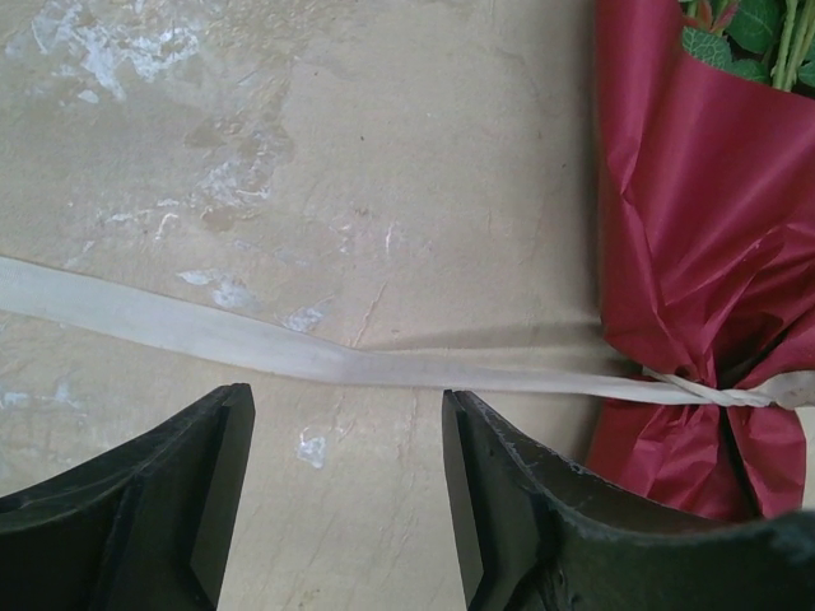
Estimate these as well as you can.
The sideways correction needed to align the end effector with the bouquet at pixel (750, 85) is 0.17 meters to the right.
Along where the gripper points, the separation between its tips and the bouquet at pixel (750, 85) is 0.14 meters.
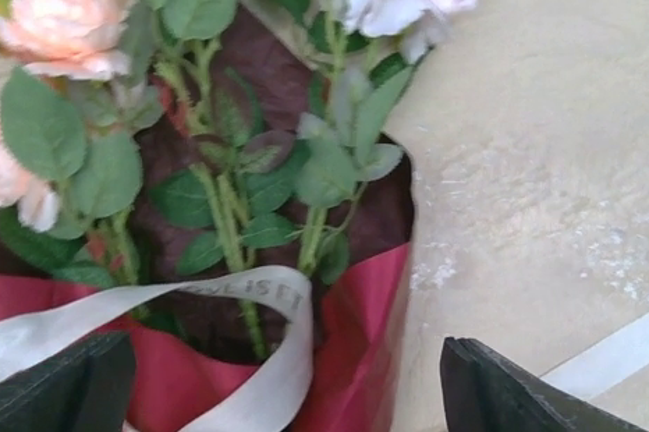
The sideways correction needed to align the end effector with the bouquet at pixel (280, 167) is 0.01 meters to the left.
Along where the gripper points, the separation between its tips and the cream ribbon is 0.06 meters.
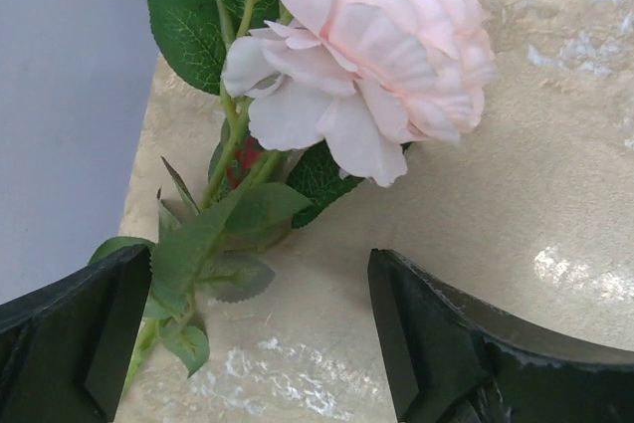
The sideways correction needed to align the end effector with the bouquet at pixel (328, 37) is 0.02 meters to the right.
